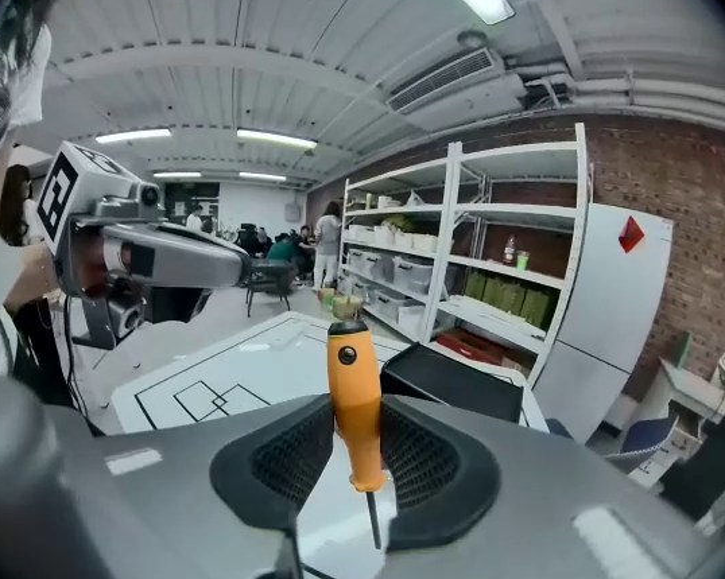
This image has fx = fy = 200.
Quick sanity check: pixel [539, 271] more than 360 centimetres out from the camera? Write 1 for yes and 0 for no.
Answer: 0
Of the two, the handle seen at [353, 401] and the container seen at [454, 381], which is closest to the camera?
Answer: The handle
Which is more close to camera, pixel [210, 272] or pixel [419, 256]?
Answer: Pixel [210, 272]
Which is nearer to us in this shot, pixel [411, 154] or pixel [293, 296]?
Answer: Pixel [411, 154]
How far away does pixel [237, 143] sit from the point where this was shot (cm)? Roughly is fine. Don't use digits.
Answer: Three hundred twenty-six centimetres
Work out how far pixel [299, 300] is from the camera's viewpoint. I need it in cm. Roughly is fine. Don't use digits.
Answer: Three hundred nineteen centimetres
Please compute the straight-line distance between pixel [210, 272] and the handle seen at [353, 401]. I need it in cm. Roughly is fine. Don't use digits.
Answer: Twelve centimetres
how far between the container seen at [454, 381] and pixel [237, 143]
I need it in cm. Roughly is fine. Don't use digits.
Answer: Five hundred ten centimetres
